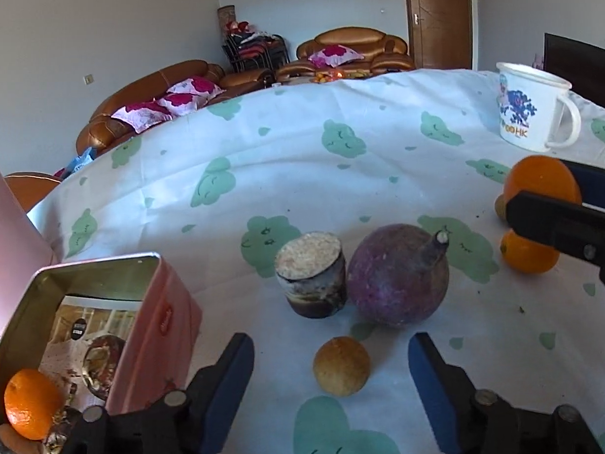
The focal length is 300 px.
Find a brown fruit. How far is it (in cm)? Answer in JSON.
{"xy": [342, 363], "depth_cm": 12.0}
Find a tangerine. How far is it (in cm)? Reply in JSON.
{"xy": [529, 256], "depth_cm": 15.0}
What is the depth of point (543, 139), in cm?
26.9
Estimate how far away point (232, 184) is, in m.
0.274
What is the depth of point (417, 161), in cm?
27.2
